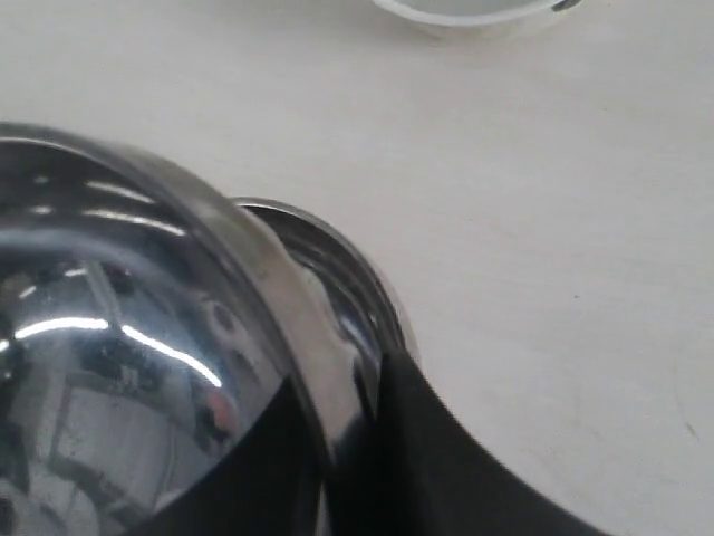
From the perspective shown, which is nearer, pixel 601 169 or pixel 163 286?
pixel 163 286

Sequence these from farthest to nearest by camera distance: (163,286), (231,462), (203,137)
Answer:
(203,137), (163,286), (231,462)

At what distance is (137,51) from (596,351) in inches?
11.95

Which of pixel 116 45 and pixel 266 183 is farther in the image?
pixel 116 45

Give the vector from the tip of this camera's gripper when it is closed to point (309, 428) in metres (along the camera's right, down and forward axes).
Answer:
(-0.007, -0.003, -0.034)

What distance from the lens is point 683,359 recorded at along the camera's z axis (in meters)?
0.199

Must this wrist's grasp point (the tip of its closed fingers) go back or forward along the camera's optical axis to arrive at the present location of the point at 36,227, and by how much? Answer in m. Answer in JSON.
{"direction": "forward", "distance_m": 0.024}

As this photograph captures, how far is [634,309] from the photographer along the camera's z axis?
0.686 feet

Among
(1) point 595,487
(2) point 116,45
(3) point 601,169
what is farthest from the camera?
(2) point 116,45

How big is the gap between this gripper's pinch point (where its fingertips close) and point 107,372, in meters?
0.062

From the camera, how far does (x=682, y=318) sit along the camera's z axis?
7.98 inches

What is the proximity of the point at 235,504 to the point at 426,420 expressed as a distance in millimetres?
34

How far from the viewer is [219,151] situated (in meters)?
0.298

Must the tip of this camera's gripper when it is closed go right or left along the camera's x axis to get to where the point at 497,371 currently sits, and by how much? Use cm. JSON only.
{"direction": "right", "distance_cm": 5.7}

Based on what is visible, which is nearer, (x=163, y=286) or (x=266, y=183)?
(x=163, y=286)

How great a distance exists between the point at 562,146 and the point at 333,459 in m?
0.189

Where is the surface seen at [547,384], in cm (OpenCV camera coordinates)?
(7.3, 5.3, 21.2)

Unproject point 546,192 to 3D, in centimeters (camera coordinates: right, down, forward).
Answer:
(8.0, -2.2, 23.2)

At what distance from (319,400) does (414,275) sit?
153 mm

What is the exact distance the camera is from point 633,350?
206 mm

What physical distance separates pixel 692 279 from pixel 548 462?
86mm

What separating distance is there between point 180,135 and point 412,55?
13.6 centimetres

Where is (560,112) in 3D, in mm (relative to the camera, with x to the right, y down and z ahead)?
(89, -57, 239)

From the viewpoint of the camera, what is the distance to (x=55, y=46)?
0.366 m

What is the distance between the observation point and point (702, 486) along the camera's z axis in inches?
7.38

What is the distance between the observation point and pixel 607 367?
207mm

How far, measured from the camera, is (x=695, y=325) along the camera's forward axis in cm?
20.1
